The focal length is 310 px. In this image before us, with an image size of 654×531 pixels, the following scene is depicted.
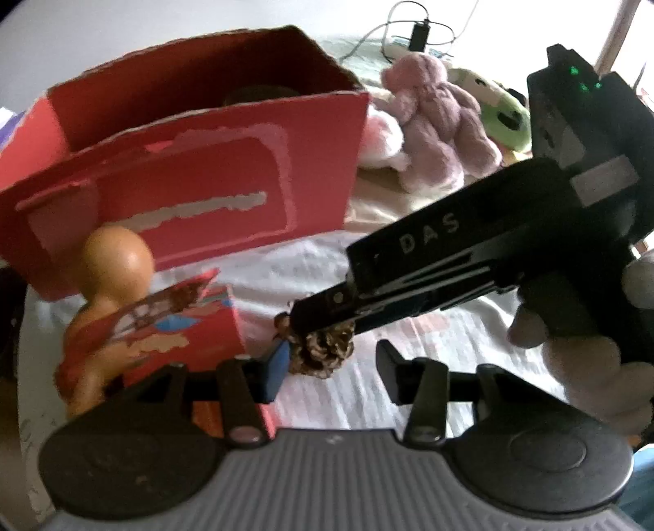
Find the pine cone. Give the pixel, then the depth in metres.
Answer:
(324, 353), 0.166 metres

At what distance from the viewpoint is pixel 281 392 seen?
183 mm

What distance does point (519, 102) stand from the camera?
0.869ft

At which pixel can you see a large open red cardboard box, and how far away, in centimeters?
[196, 179], 16.3 centimeters

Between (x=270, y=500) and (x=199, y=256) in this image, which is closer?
(x=270, y=500)

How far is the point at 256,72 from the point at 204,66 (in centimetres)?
5.8

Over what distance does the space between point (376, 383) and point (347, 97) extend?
0.594 feet

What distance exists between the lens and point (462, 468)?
0.047 meters

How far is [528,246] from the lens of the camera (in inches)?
3.66

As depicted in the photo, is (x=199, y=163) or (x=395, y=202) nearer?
(x=199, y=163)

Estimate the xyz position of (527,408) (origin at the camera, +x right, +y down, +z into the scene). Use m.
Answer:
(0.049, 0.035, 0.062)

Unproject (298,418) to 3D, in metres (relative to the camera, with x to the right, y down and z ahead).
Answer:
(-0.025, 0.092, 0.176)

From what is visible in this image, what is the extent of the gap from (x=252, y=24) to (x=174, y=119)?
58.7 centimetres

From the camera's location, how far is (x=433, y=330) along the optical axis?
0.222 m

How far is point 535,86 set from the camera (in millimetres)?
93

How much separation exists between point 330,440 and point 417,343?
169mm

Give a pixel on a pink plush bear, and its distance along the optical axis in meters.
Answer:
[437, 126], 0.248 meters

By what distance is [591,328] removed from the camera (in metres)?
0.085

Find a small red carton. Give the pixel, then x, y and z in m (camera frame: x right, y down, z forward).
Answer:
[191,331], at (-0.082, 0.033, 0.155)

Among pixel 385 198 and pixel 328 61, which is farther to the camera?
pixel 385 198

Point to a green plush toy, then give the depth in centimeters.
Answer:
[495, 110], 25.8 centimeters

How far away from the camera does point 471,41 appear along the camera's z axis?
0.627 meters
